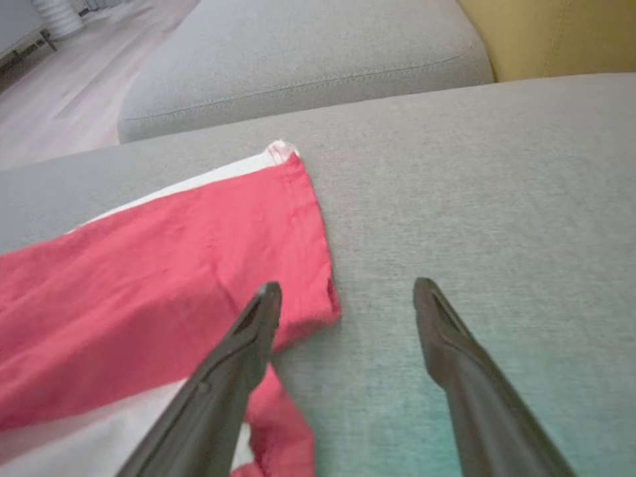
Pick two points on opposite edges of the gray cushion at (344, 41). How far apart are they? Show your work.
Actual size ≈ 50.0 cm
Endpoints: (139, 75), (468, 21)
Size in the image = sqrt((468 - 139)^2 + (75 - 21)^2) = 333 px
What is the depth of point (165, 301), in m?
0.149
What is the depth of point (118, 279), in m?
0.172
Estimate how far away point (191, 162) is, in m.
0.257
